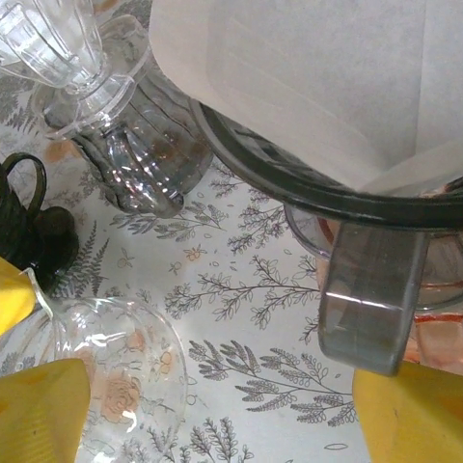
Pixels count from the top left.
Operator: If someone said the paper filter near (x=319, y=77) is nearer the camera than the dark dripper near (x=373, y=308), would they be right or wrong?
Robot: wrong
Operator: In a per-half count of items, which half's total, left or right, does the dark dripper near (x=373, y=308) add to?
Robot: right
